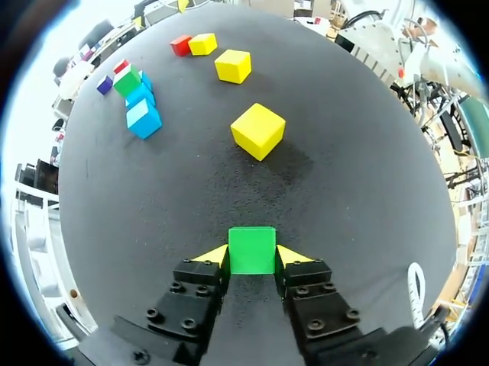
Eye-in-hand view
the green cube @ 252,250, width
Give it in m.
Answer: 0.029 metres
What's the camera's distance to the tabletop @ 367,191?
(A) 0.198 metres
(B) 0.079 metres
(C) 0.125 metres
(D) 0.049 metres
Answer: C
